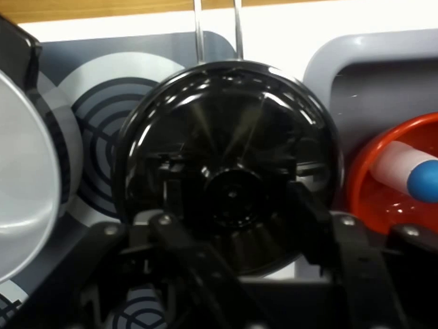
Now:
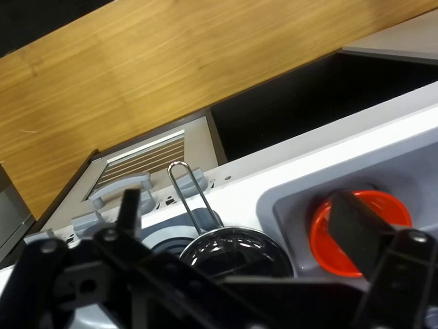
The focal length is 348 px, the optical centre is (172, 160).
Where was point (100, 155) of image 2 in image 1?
hidden
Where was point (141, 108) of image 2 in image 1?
hidden
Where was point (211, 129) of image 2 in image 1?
hidden
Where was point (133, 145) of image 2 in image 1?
hidden
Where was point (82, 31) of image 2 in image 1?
out of view
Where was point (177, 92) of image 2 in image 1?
hidden
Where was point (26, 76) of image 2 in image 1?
out of view
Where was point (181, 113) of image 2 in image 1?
hidden
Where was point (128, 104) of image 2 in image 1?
hidden
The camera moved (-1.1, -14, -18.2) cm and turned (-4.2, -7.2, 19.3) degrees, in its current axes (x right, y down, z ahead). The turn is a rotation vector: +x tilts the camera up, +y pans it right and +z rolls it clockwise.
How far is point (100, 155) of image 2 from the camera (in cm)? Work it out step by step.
Same point in image 1: hidden, so can't triangulate
Depth by eye ≈ 82.7 cm
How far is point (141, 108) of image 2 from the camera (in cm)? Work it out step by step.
Same point in image 1: hidden, so can't triangulate
Depth by eye ≈ 84.4 cm
